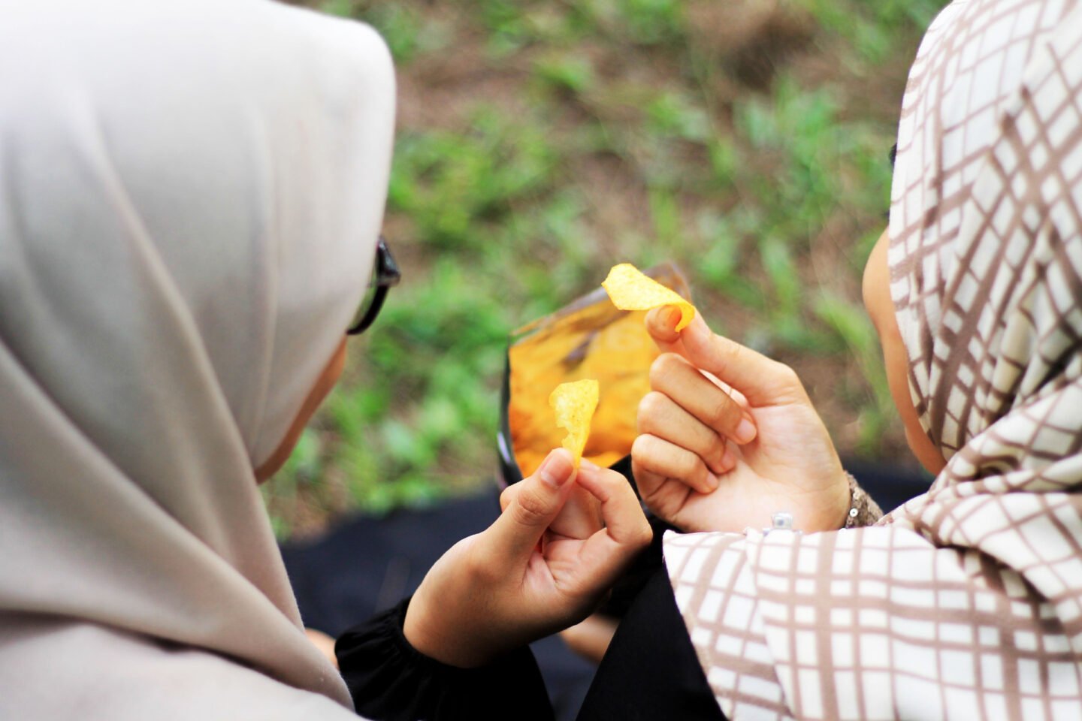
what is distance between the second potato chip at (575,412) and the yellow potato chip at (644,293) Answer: 6.4 cm.
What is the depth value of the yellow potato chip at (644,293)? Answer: 63.7 cm.
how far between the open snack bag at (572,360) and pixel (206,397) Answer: 21.3 cm.
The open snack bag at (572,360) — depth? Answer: 72.2 cm.
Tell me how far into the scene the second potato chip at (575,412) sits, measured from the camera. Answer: 64.2 cm.
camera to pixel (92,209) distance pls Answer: 53.3 cm.
